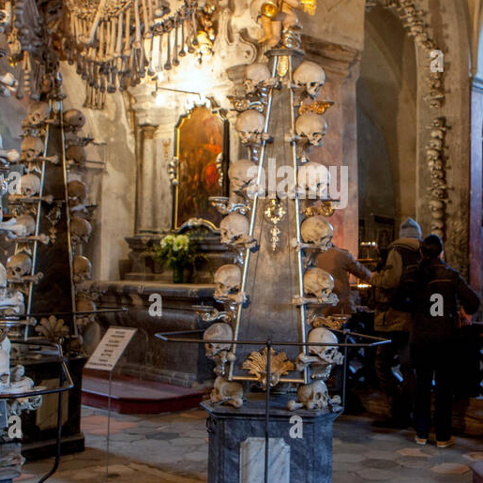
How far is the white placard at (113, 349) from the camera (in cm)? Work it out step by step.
Endpoints: (85, 367), (135, 329)
Physical size ≈ 39.7 cm
Size in pixels = √((135 − 85)² + (367 − 329)²) = 63 px
Focal length ≈ 780 px
Distance = focal length × physical size ÷ size in pixels = 780 × 39.7 ÷ 63 = 491.5 cm
